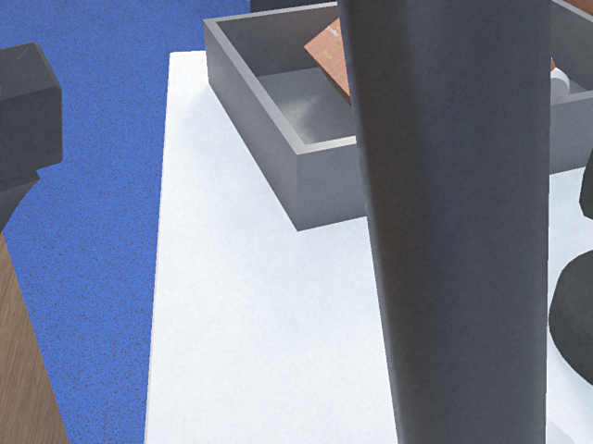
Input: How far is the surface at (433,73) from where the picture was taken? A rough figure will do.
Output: I'd say 0.15 meters.
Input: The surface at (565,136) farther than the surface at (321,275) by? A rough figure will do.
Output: Around 0.09 meters deeper.
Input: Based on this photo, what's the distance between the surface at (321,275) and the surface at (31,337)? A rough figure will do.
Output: Straight line: 0.75 meters.
